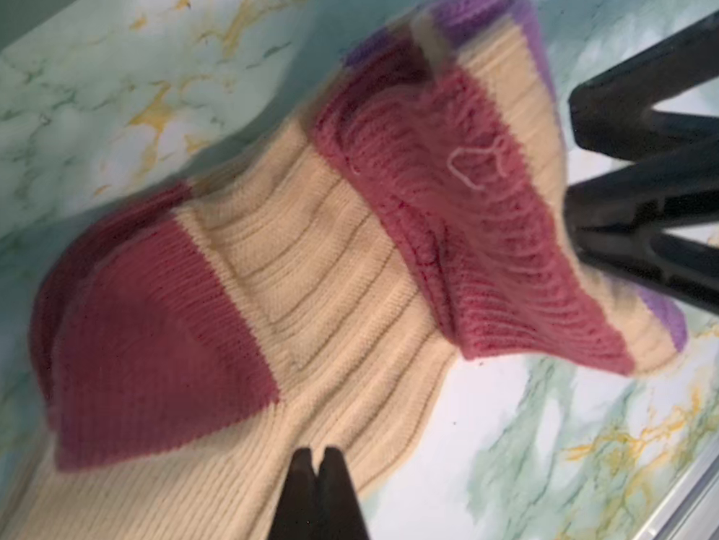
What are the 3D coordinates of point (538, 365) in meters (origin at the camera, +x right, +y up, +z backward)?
(0.057, -0.027, -0.172)

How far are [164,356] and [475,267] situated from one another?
0.069 meters

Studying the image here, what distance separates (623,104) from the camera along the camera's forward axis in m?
0.103

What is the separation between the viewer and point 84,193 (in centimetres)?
9.8

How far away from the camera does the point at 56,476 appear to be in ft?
0.355

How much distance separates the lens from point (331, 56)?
0.377 feet

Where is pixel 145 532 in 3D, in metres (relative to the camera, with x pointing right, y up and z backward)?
(-0.049, -0.055, -0.115)

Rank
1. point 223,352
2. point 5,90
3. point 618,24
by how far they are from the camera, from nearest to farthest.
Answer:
point 5,90
point 223,352
point 618,24

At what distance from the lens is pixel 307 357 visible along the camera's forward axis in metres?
0.123

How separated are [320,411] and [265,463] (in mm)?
17

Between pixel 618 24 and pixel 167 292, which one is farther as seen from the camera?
pixel 618 24

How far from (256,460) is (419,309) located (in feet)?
0.178

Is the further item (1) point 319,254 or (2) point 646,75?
(1) point 319,254

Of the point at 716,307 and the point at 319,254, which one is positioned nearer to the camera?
the point at 716,307

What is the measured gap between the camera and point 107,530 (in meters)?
0.113

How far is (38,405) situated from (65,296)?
2.4 cm

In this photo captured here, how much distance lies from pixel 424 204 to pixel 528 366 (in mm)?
87

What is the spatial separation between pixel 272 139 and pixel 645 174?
74 millimetres

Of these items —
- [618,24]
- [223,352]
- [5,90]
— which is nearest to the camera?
[5,90]

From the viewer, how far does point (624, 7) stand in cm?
15.4

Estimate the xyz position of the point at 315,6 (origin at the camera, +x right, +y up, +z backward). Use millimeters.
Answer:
(-11, 60, -110)

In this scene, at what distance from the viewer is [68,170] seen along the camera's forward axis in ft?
0.313

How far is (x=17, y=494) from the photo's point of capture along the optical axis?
0.107m
